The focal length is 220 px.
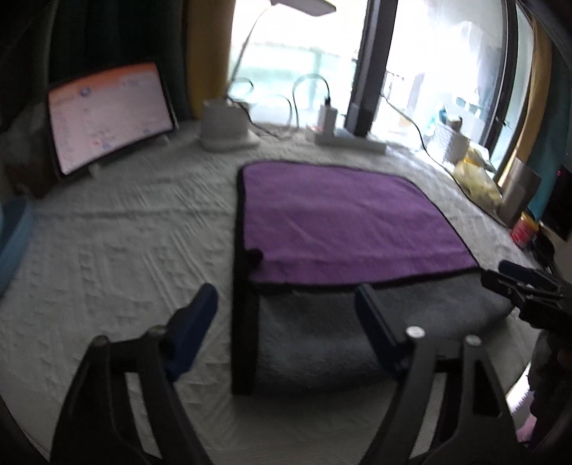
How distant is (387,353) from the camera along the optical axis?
0.068 meters

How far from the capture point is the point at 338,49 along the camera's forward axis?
446 millimetres

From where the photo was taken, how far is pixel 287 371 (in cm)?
10.9

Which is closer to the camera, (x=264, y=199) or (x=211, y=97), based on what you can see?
(x=264, y=199)

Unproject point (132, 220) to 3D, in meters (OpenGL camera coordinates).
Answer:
(-0.157, 0.012, -0.188)

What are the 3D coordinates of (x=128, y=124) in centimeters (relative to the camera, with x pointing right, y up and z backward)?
(-27.0, 18.6, -27.3)

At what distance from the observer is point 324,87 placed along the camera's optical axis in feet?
1.739

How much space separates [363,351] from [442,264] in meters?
0.150

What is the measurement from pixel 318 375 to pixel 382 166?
1.275 ft

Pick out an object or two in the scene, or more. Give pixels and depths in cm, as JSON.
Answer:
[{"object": "grey underside", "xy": [322, 336], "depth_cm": 12.9}]

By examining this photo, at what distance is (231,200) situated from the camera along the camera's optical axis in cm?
23.3

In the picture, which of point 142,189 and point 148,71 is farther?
point 148,71

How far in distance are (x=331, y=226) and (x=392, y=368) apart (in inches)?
6.48

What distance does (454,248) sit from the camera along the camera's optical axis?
0.713 ft

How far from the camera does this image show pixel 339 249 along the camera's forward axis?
19.5 centimetres

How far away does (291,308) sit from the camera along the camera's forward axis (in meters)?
0.143

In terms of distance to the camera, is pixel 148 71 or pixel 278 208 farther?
pixel 148 71

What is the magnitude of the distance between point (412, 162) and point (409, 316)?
440 millimetres
